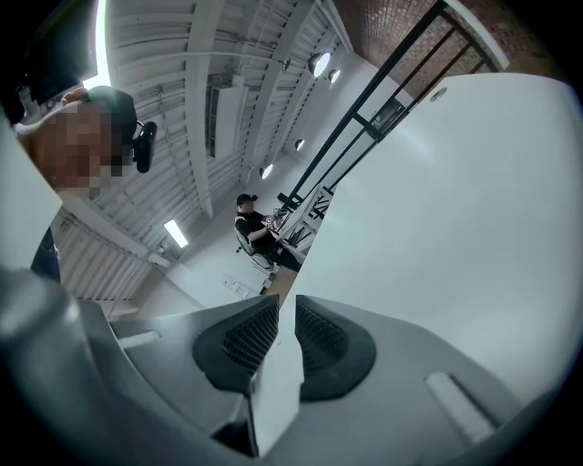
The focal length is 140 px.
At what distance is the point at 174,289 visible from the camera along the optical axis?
2765 millimetres

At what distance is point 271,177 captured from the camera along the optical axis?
4.91 metres

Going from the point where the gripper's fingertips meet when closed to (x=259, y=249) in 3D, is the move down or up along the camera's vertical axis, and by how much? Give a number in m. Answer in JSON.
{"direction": "down", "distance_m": 0.199}

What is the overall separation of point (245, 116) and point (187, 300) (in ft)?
15.23

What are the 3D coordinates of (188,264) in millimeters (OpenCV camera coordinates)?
(-2659, 927, 3069)

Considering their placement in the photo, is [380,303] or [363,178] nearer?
[380,303]

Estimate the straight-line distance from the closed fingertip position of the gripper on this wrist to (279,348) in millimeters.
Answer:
208

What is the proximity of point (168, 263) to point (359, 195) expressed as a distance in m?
4.05

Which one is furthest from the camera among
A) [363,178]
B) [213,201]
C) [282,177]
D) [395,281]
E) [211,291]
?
[282,177]

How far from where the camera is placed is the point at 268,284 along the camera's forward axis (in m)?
3.52

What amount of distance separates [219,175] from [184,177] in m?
1.14

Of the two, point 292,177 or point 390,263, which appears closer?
point 390,263

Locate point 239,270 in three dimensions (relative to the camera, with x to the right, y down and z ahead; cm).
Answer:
(-140.8, 115.8, 360.2)

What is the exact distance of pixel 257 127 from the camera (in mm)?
2802

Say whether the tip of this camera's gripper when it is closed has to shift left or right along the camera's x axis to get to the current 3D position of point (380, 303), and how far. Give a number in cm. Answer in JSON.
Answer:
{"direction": "right", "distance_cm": 10.1}

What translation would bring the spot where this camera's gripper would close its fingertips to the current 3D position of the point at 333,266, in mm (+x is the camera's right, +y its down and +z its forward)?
(88, 16, 137)

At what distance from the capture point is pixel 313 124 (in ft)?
14.21

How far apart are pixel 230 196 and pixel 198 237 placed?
159.4 centimetres

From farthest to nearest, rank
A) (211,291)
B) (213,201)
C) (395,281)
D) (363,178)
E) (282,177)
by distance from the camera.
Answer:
(282,177) > (213,201) > (211,291) > (363,178) > (395,281)

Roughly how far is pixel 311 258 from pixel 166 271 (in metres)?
4.07

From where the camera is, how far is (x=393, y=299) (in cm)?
10.6

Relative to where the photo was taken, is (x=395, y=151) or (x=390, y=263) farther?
(x=395, y=151)

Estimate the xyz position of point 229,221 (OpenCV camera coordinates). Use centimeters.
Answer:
(-181.1, -22.0, 390.2)

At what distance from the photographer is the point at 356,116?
3.177 feet

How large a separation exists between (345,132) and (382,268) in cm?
541.6

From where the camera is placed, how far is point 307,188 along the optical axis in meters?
5.55

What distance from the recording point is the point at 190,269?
3058mm
